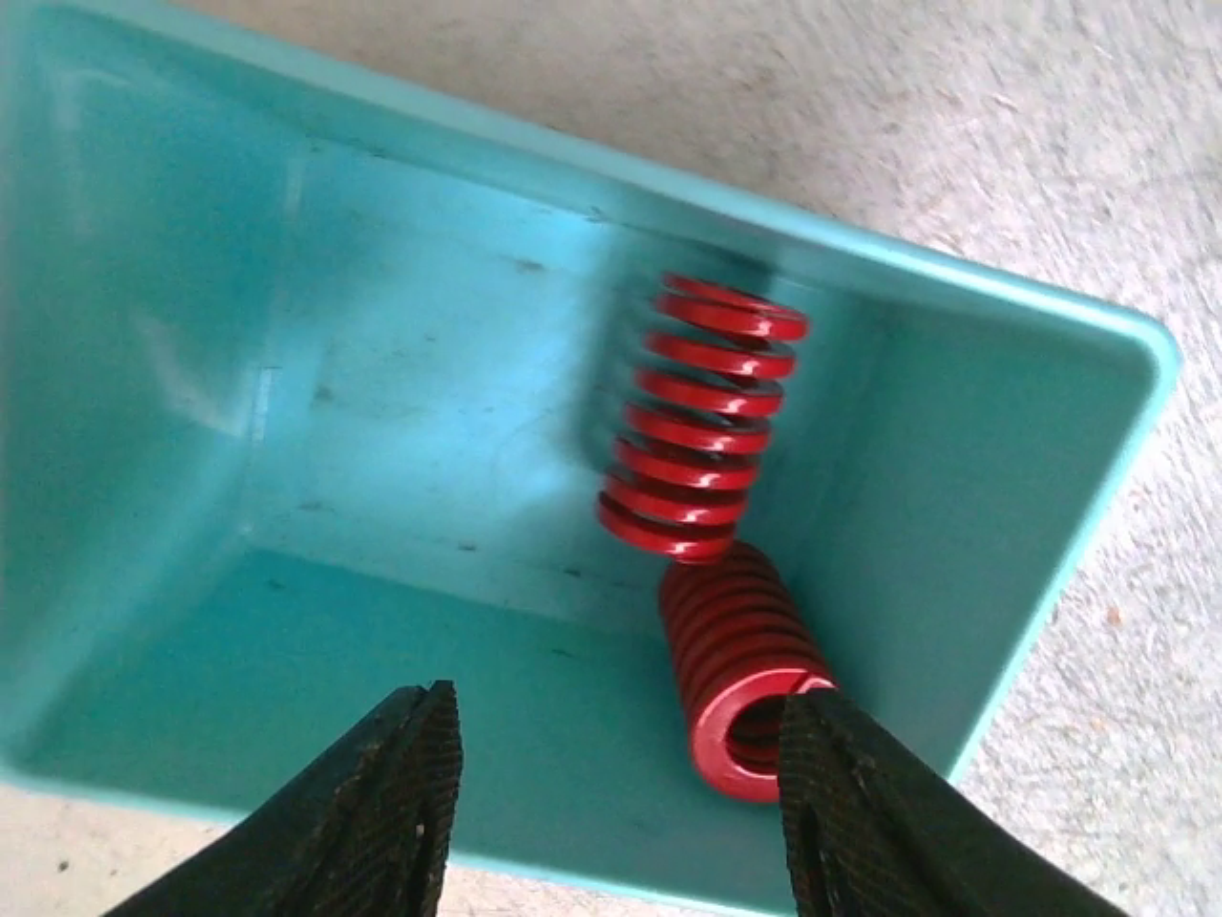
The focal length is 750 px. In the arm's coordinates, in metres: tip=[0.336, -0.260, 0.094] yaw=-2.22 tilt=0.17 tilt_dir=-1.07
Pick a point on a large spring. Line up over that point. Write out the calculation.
Large spring: at (673, 497)
Going straight down, the gripper lands at: (607, 517)
Offset right in the picture ~ 0.012 m
Offset up in the picture ~ 0.014 m
Picture right, in the arm's axes = (cos(yaw), sin(yaw)) = (cos(-2.22), sin(-2.22)) = (-0.605, -0.797)
Picture up, in the arm's axes = (-sin(yaw), cos(yaw)) = (0.797, -0.605)
Move = offset right * picture right + offset up * picture up = 0.012 * (-0.605, -0.797) + 0.014 * (0.797, -0.605) = (0.004, -0.018) m
Target = tip + move = (0.336, -0.260) + (0.004, -0.018) = (0.340, -0.278) m
Distance to move = sqrt(0.004**2 + (-0.018)**2) = 0.018 m
Already lined up (within 0.02 m)? 0.018 < 0.02, so yes
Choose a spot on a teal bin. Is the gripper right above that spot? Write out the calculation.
Teal bin: at (325, 300)
Going straight down, the gripper lands at: (607, 517)
Offset right in the picture ~ -0.057 m
Offset up in the picture ~ 0.050 m
Picture right, in the arm's axes = (cos(yaw), sin(yaw)) = (cos(-2.22), sin(-2.22)) = (-0.605, -0.797)
Picture up, in the arm's axes = (-sin(yaw), cos(yaw)) = (0.797, -0.605)
Move = offset right * picture right + offset up * picture up = -0.057 * (-0.605, -0.797) + 0.050 * (0.797, -0.605) = (0.074, 0.015) m
Target = tip + move = (0.336, -0.260) + (0.074, 0.015) = (0.410, -0.245) m
Distance to move = sqrt(0.074**2 + 0.015**2) = 0.076 m
Lined up (within 0.02 m)? 0.076 >= 0.02, so no
